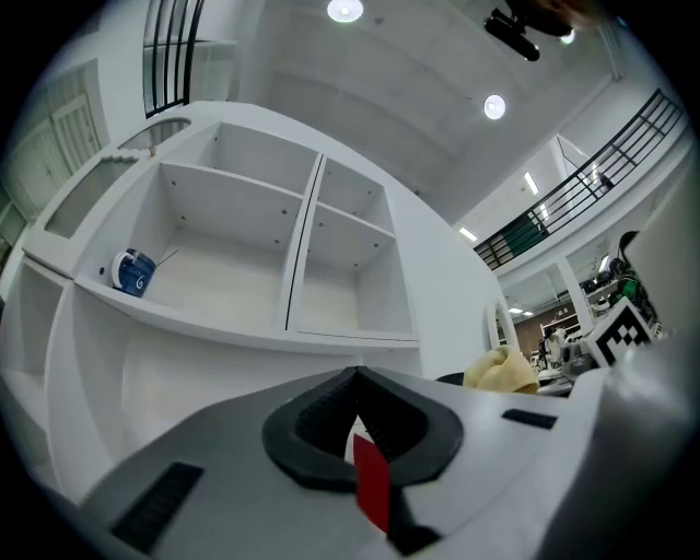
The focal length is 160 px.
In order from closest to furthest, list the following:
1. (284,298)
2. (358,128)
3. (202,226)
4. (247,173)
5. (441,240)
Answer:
(284,298)
(202,226)
(247,173)
(441,240)
(358,128)

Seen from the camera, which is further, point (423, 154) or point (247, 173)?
point (423, 154)

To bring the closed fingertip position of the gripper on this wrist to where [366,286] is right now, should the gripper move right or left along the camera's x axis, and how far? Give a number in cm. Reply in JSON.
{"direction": "right", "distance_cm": 4.3}

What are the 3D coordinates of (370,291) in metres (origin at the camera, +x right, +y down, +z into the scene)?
(0.060, 0.033, 0.550)

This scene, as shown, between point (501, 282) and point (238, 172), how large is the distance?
440.4 centimetres

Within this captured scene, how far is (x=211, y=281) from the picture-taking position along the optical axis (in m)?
0.391

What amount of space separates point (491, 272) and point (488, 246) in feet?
7.637

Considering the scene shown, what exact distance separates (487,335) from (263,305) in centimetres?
138.9

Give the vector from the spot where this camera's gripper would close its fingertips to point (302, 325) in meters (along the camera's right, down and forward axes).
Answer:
(-0.086, 0.015, 0.137)

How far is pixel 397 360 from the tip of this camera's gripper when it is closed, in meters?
0.337

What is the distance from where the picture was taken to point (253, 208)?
14.54 inches

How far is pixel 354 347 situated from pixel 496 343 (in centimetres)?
112.3

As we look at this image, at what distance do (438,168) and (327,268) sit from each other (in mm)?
4472

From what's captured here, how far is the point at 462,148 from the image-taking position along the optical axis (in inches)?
110.46

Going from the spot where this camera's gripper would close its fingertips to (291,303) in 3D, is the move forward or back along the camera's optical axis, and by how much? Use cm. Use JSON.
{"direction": "forward", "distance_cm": 14.3}

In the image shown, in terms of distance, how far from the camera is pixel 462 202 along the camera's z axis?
11.278 ft

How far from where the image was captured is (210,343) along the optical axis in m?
0.341

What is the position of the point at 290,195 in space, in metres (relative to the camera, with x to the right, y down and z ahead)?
(-0.146, -0.204, 0.349)

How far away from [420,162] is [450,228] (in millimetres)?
2875

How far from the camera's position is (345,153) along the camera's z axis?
1.254 m

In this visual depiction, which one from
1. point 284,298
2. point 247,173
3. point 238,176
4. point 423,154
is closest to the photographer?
point 284,298

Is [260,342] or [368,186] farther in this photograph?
[368,186]

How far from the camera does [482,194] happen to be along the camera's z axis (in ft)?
9.930

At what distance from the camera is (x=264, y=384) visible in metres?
0.368

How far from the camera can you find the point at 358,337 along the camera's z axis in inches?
11.22

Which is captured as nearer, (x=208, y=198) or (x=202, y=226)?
(x=208, y=198)

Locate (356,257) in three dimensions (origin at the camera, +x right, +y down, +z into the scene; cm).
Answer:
(1.3, -8.5, 57.2)
